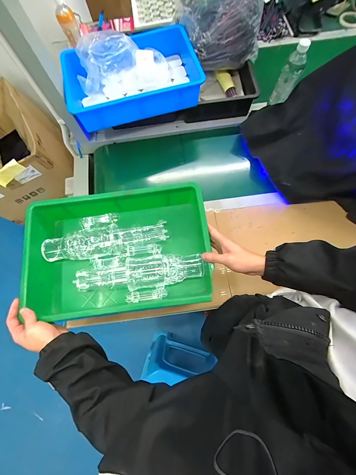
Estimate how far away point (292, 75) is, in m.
0.64
